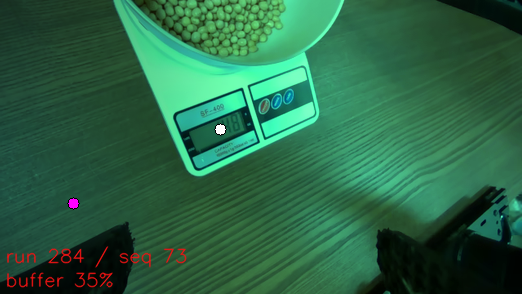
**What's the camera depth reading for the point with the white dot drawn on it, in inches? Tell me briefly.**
Close to 9.5 inches.

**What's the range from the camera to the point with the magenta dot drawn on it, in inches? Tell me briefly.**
About 8.4 inches.

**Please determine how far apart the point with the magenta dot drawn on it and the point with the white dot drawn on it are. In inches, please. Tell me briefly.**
Looks like 5.3 inches.

